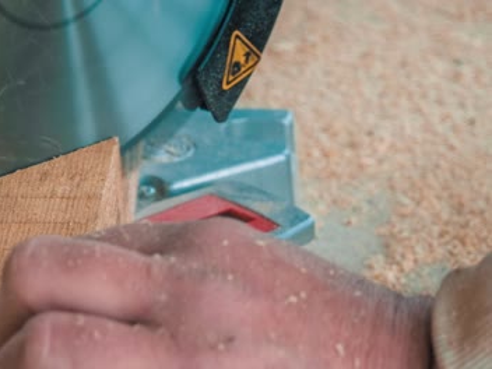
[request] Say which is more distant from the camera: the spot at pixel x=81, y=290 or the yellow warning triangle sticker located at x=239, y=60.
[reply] yellow warning triangle sticker located at x=239, y=60
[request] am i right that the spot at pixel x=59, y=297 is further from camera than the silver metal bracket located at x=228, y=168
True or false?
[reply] false
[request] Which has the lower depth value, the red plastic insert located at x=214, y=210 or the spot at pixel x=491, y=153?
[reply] red plastic insert located at x=214, y=210
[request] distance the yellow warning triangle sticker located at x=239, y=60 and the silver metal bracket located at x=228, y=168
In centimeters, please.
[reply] 10.2
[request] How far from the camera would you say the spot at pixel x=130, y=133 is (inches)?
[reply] 26.6
